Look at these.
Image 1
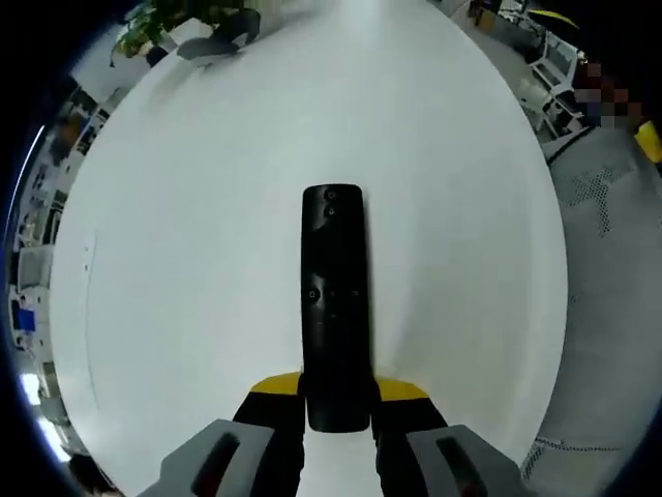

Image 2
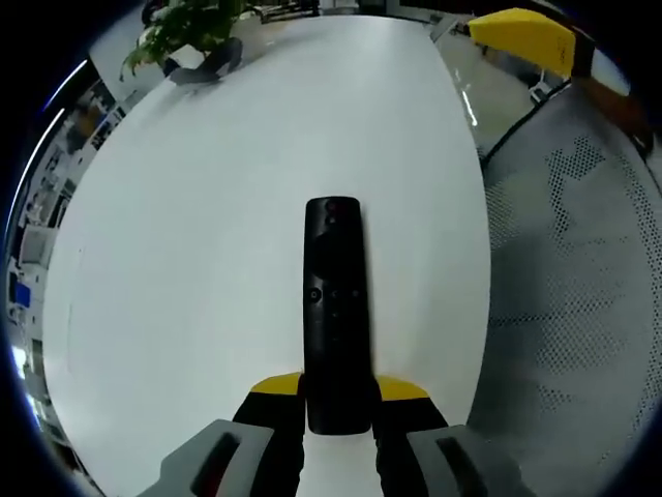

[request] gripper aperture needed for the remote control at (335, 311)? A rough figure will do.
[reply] Close to 4 centimeters.
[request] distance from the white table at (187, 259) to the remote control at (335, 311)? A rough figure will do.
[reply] About 14 centimeters.
